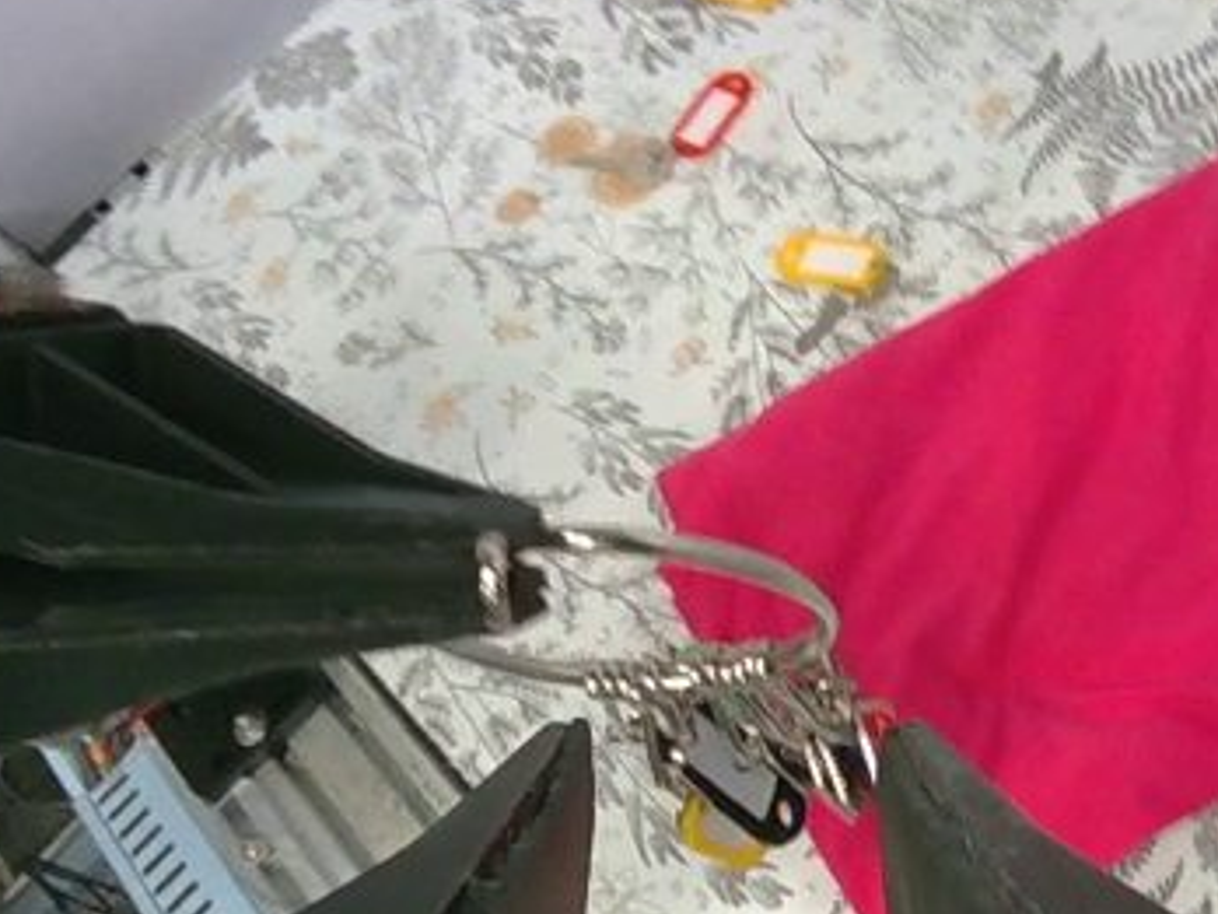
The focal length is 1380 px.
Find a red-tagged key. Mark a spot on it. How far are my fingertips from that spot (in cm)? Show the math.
Where the fingertips would meet: at (737, 751), depth ~ 14.9 cm
Red-tagged key: at (726, 92), depth ~ 61.5 cm
Forward = object depth - fingertip depth = 61.5 - 14.9 = 46.6 cm
Right of the fingertips ~ -0.7 cm
Down from the fingertips ~ -23.8 cm
Straight-line distance = sqrt(forward**2 + right**2 + down**2) = sqrt(46.6**2 + (-0.7)**2 + (-23.8)**2) = 52.3 cm
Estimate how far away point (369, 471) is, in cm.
20.8
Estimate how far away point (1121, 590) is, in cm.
45.4
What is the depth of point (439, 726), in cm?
54.0
